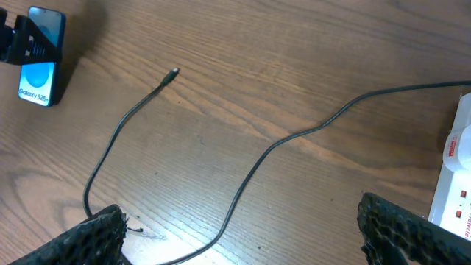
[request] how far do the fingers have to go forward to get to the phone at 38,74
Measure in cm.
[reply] ~31.1 cm
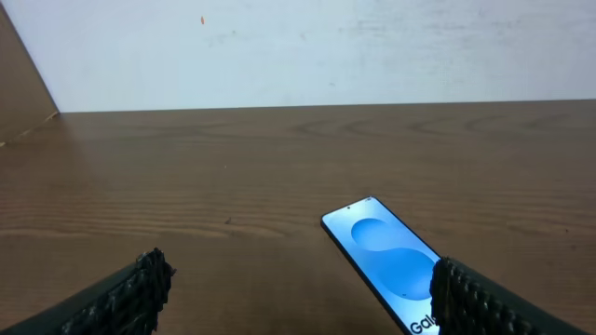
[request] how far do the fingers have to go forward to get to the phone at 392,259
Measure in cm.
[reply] ~14.6 cm
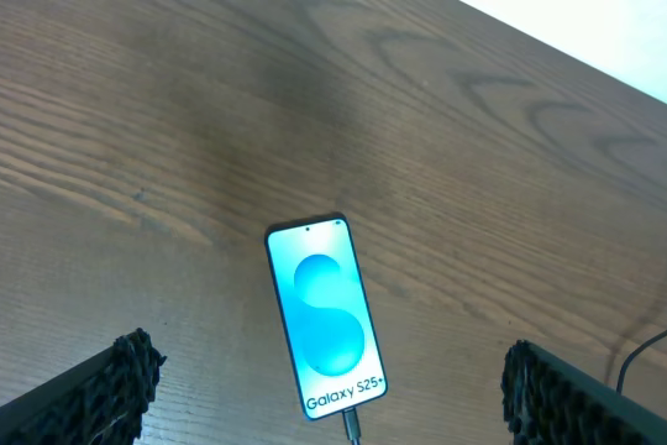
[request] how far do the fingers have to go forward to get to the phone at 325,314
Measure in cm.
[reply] ~19.7 cm
